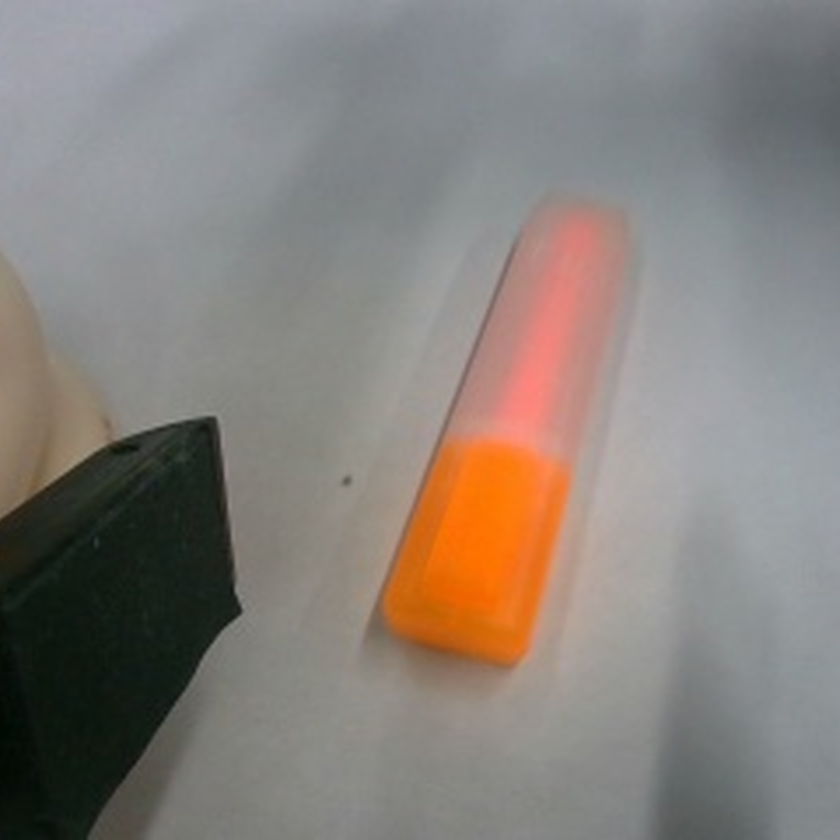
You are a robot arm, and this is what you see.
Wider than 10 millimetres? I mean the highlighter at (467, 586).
yes
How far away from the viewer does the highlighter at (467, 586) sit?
roughly 5.1 inches
